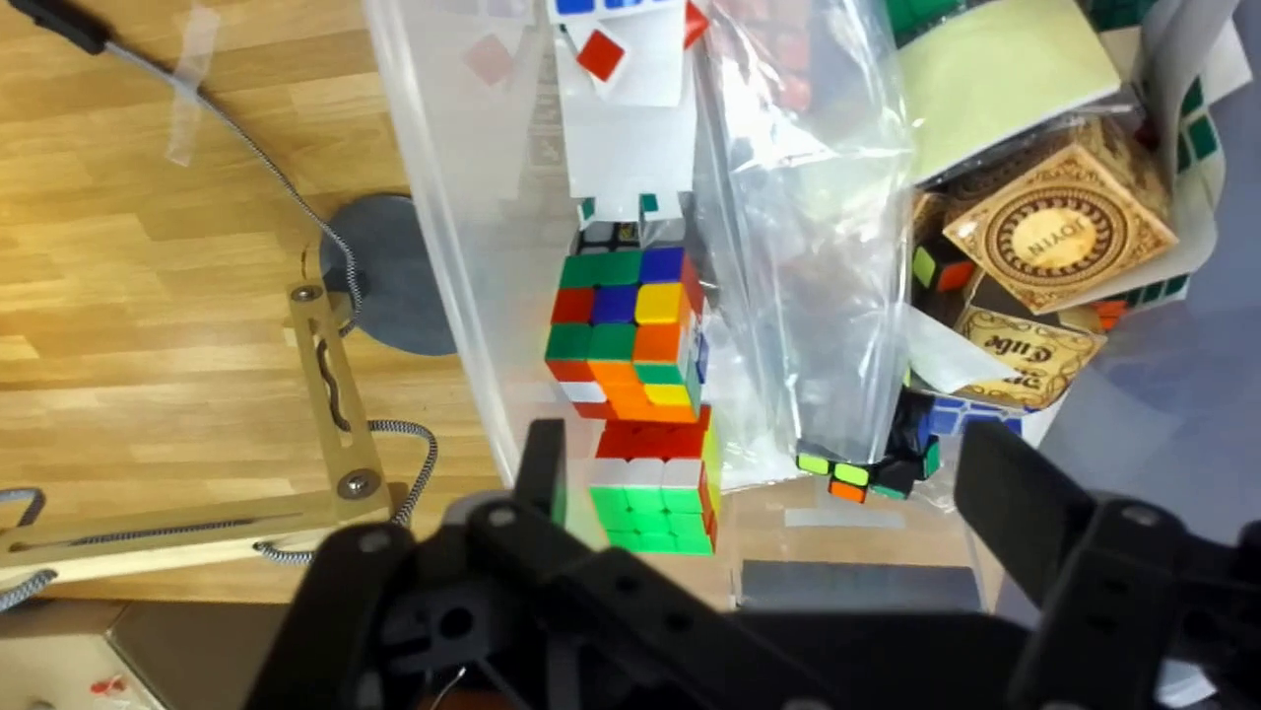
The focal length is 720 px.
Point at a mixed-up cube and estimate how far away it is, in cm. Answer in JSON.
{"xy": [628, 353], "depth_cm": 28.3}
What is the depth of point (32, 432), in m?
0.770
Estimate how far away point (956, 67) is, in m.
0.290
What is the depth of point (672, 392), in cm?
30.0
